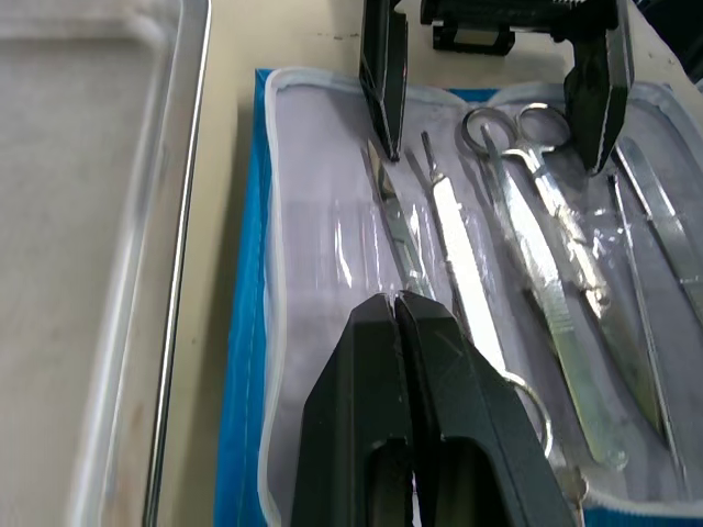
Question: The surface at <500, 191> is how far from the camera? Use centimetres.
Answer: about 15.8 cm

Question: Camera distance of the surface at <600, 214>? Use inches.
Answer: about 6.1 in

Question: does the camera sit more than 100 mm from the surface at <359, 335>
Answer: no

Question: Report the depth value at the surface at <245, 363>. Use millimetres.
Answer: about 116 mm

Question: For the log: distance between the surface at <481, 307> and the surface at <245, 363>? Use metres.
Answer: about 0.072 m

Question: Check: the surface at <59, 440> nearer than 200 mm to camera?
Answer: yes

